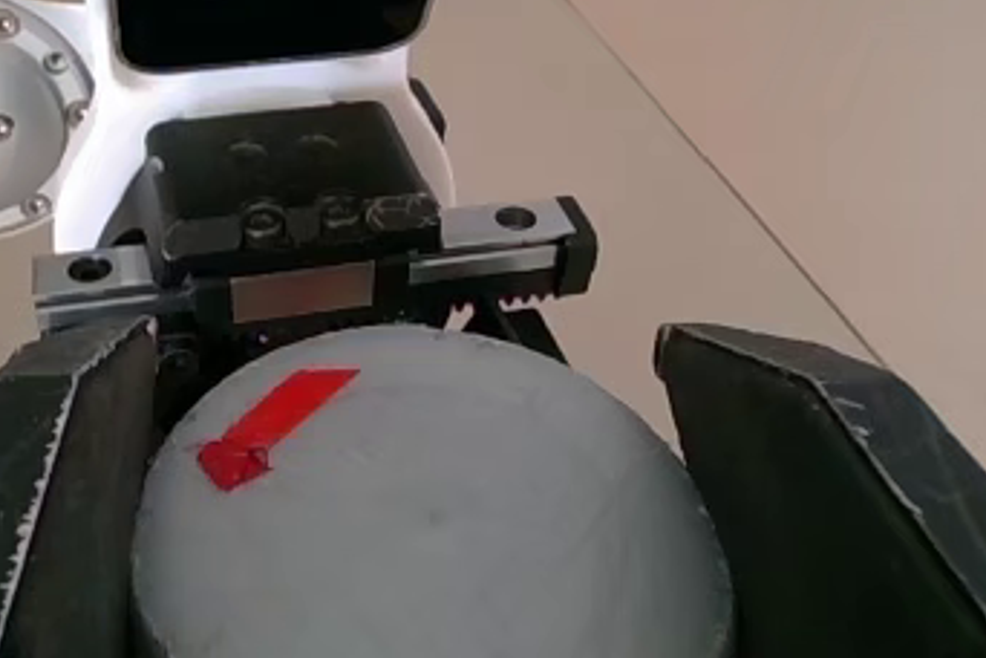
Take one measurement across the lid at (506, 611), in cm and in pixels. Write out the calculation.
Real size ≈ 4.4 cm
Edges: (137, 634), (730, 598)
Size in pixels = √((730 - 137)² + (634 - 598)²) = 594 px
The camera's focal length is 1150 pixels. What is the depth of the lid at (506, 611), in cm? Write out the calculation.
Depth = focal length · real size / size in pixels = 1150 · 4.4 / 594 = 8.5 cm
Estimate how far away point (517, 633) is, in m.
0.08
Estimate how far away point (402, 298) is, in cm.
15.0
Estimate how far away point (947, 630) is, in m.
0.06
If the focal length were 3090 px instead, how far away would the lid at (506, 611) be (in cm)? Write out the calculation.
Depth = focal length · real size / size in pixels = 3090 · 4.4 / 594 = 22.9 cm
